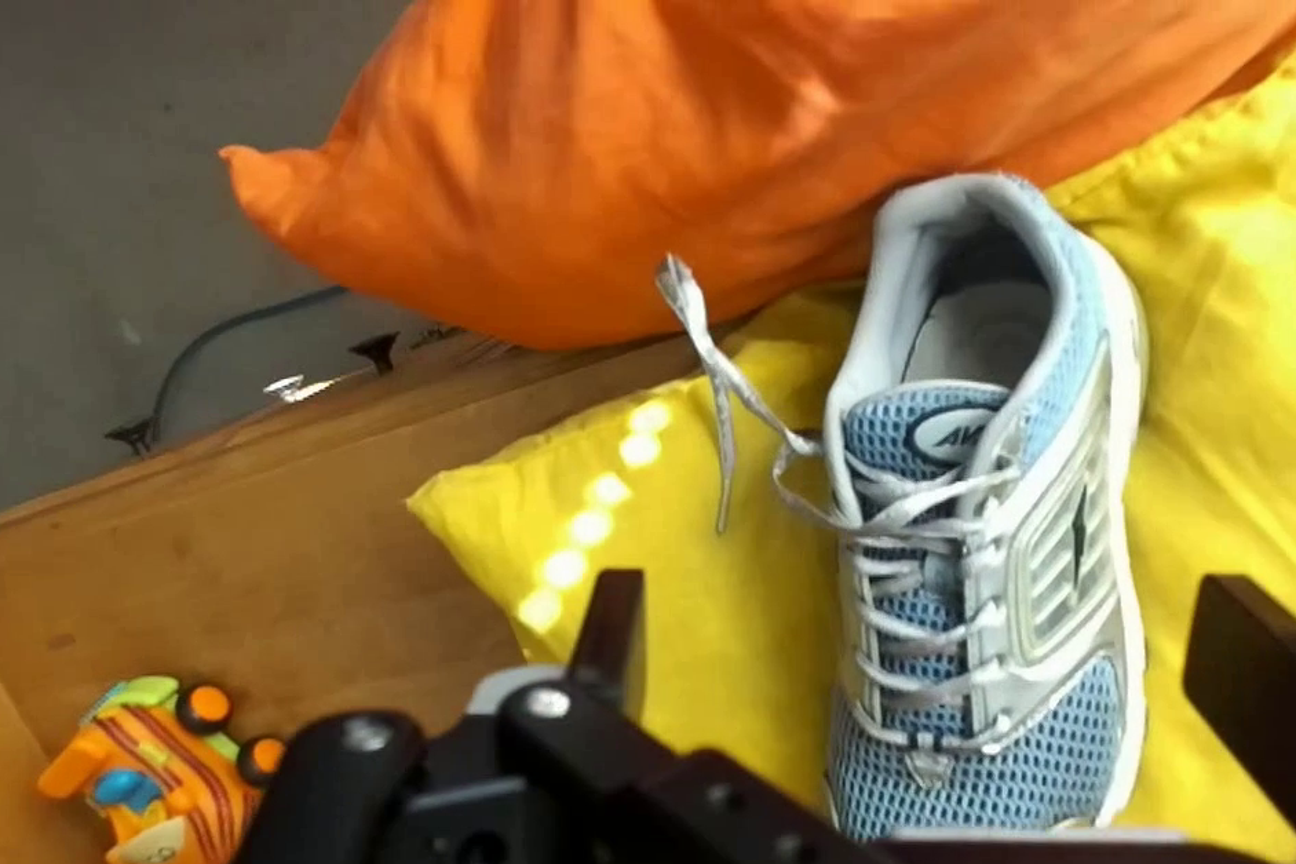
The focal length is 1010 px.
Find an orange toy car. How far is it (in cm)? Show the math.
Pixel: (154, 766)
Opposite edges: (106, 857), (225, 693)
Apparent span = sqrt((225 - 106)^2 + (857 - 693)^2) = 203 px
Real span ≈ 10.2 cm
Depth = focal length * real span / apparent span = 1010 * 10.2 / 203 = 50.7 cm
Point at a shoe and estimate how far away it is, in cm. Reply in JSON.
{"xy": [986, 390], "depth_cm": 30.0}
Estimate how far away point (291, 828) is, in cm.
9.3
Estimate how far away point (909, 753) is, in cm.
30.4
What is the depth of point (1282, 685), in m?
0.132
